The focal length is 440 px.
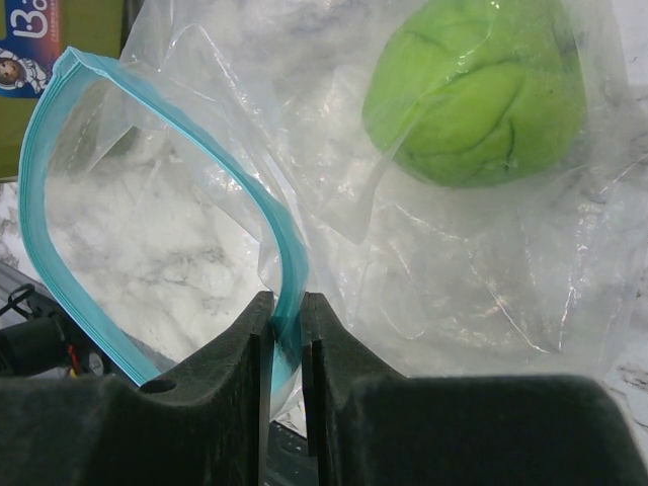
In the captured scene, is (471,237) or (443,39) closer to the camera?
(443,39)

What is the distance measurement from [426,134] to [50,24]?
0.778ft

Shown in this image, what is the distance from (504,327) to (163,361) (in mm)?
306

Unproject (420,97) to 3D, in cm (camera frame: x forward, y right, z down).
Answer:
(14.1, 3.1, -4.6)

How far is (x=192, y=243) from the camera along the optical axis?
0.326 m

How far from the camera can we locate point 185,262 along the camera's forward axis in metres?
0.336

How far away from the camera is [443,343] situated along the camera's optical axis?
0.218 meters

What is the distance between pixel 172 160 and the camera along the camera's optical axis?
32.0 cm

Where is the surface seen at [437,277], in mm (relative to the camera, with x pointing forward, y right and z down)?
(213, 55, 17)

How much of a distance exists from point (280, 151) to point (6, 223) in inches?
20.29

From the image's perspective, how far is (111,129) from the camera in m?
0.358

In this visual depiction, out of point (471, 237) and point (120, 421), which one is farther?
point (471, 237)

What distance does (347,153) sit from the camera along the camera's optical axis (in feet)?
0.748

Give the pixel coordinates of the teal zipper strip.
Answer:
[49, 252]

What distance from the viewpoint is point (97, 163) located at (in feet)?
1.271

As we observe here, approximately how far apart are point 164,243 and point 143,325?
0.328 feet

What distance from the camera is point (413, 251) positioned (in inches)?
8.56

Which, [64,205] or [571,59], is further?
[64,205]

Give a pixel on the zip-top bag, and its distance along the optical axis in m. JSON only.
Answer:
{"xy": [444, 274], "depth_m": 0.210}
